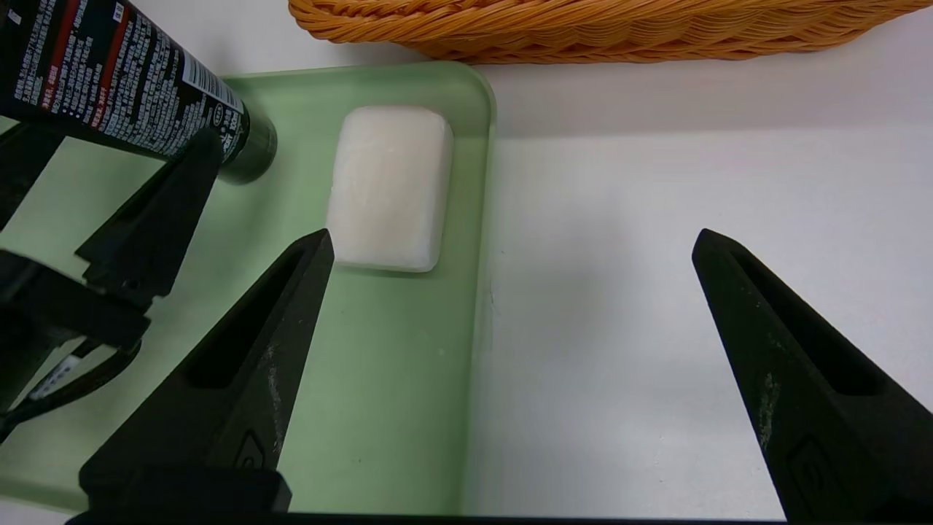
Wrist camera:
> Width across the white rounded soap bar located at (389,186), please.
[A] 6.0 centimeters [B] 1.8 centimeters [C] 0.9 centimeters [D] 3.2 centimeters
A
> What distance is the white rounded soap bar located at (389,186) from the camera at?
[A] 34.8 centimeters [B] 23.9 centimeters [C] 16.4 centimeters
B
